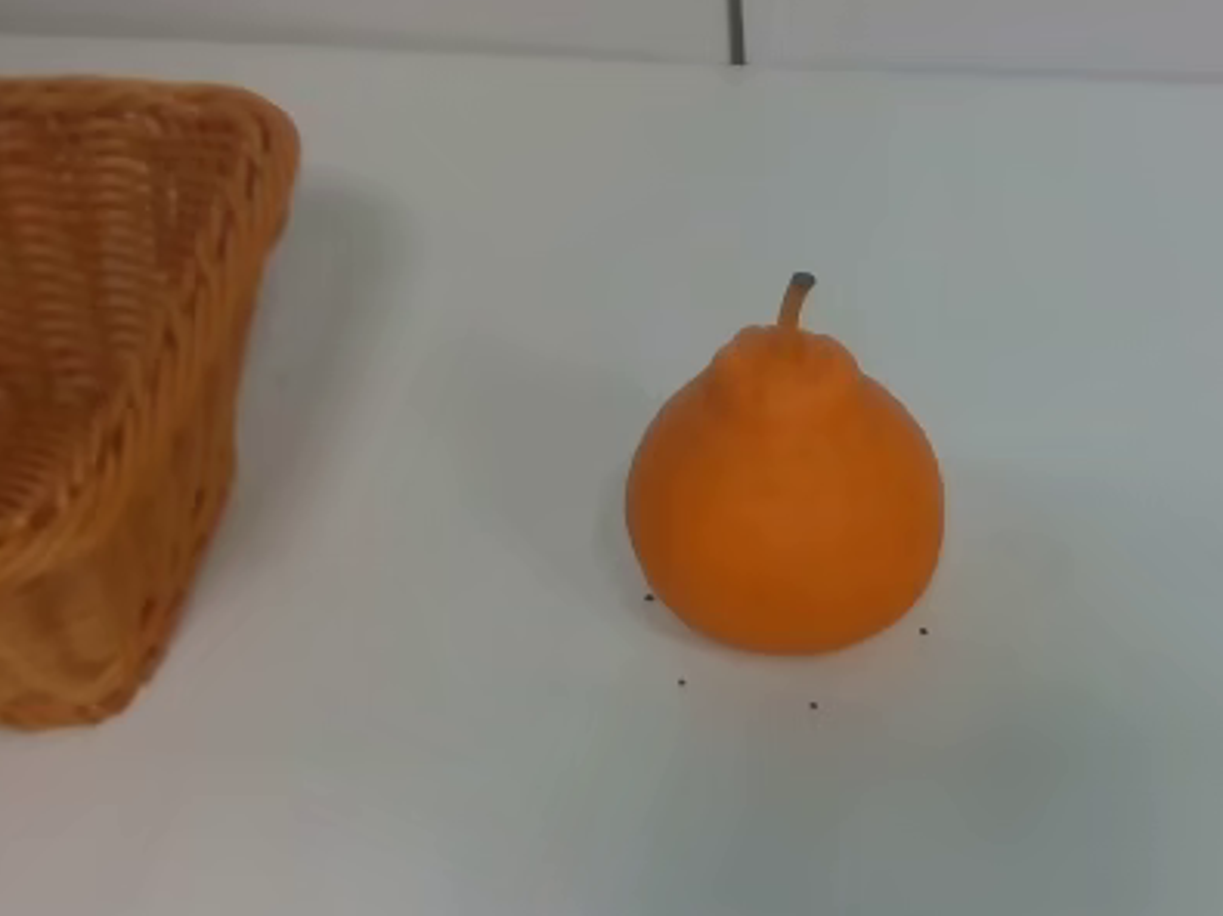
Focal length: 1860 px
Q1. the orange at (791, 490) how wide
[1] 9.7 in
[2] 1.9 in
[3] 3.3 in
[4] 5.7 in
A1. [3]

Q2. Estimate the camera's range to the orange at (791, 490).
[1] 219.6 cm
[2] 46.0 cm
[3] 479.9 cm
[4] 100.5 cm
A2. [2]

